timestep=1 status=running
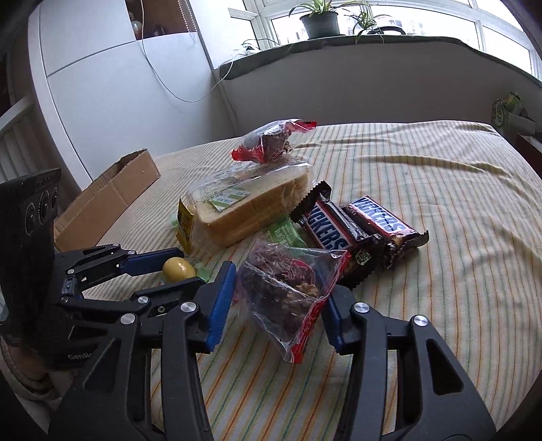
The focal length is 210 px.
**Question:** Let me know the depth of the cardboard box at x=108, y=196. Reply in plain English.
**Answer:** 271 mm from the camera.

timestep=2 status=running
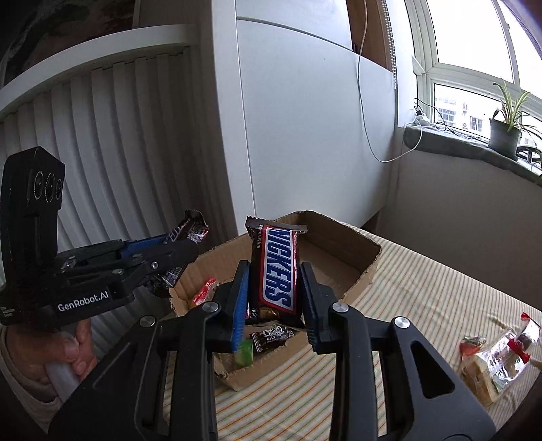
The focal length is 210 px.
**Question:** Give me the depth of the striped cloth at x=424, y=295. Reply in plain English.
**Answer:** I'd say 237 mm.

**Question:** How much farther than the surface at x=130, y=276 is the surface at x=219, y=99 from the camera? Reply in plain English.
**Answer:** By about 125 mm.

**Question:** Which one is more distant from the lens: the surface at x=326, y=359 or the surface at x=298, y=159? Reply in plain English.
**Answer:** The surface at x=298, y=159 is the more distant one.

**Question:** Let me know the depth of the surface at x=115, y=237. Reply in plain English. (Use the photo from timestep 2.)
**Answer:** 306 mm, roughly.

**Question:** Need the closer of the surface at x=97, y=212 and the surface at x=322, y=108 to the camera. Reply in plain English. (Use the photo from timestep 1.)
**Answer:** Pretty sure it's the surface at x=97, y=212.

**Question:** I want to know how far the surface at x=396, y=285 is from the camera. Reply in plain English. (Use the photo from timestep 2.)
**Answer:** That's 269 mm.

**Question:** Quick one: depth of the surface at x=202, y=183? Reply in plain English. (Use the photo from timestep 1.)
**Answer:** It's 189 mm away.

